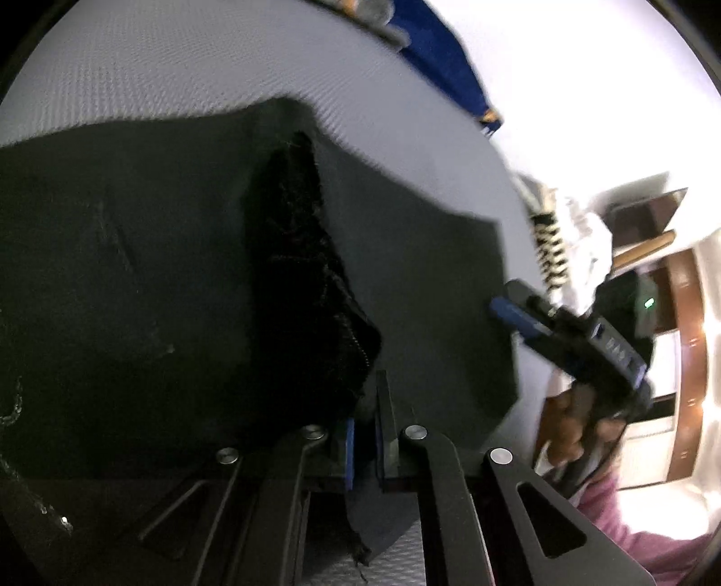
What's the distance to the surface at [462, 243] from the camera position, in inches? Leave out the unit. 10.0
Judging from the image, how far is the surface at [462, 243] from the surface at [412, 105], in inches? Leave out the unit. 7.8
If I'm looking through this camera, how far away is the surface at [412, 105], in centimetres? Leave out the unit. 28.2
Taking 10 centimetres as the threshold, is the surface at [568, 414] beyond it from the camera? Yes.
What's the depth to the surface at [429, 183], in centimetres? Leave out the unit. 24.3
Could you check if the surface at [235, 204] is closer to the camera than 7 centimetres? No.
